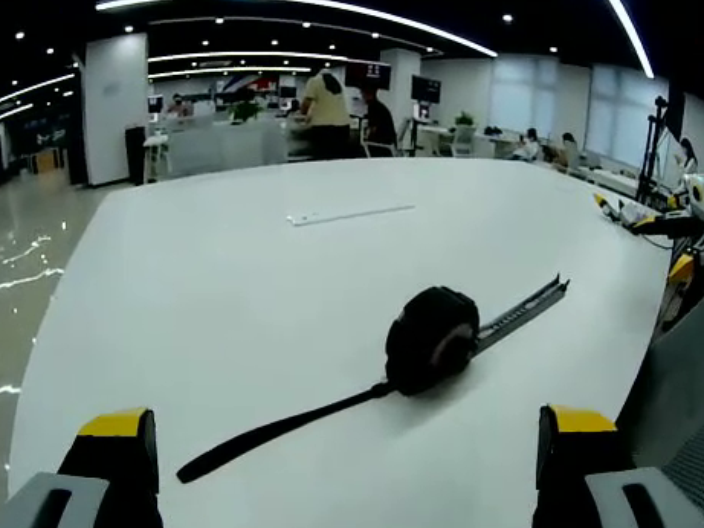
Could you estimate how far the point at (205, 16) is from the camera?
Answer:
349.7 cm
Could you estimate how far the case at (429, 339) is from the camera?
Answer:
23.9 cm
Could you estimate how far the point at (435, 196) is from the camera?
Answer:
79.7 cm
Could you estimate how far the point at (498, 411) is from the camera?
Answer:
23.8 cm
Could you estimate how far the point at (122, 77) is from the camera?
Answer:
348.1 cm
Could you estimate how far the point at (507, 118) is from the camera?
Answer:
562.3 cm
